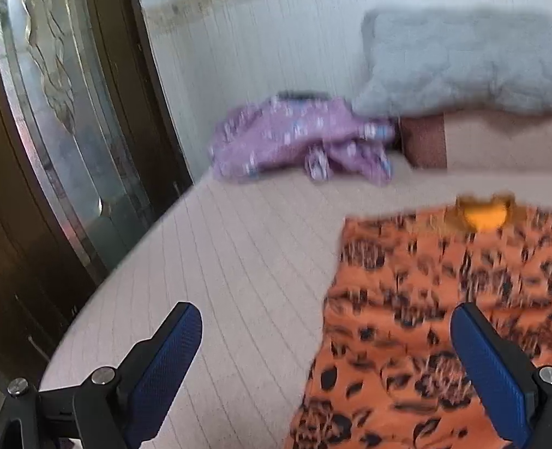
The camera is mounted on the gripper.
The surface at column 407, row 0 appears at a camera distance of 28.5 in.
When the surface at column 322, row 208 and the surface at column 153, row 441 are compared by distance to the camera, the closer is the surface at column 153, row 441.
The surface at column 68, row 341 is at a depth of 18.5 in.
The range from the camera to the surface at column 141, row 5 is 36.3 in.
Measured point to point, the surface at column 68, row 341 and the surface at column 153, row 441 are 10.8 in apart.
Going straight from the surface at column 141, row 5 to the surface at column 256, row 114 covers 24.3 in.
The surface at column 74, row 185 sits 32.6 in from the camera.
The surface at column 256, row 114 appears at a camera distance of 37.4 in.
